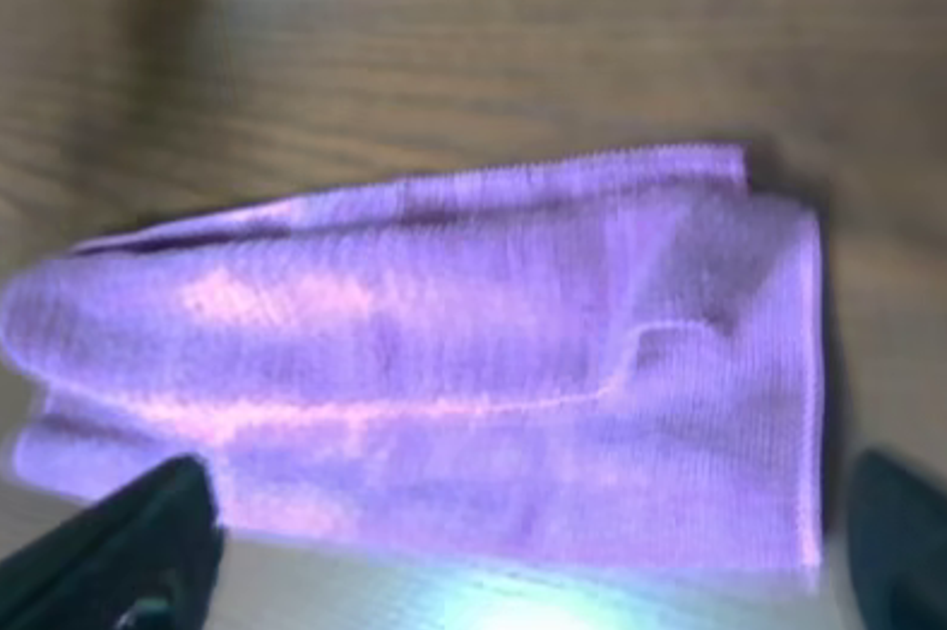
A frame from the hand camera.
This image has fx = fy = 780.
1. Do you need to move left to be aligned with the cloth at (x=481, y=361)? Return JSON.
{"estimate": true}
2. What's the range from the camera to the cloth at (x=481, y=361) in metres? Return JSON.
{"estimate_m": 0.251}
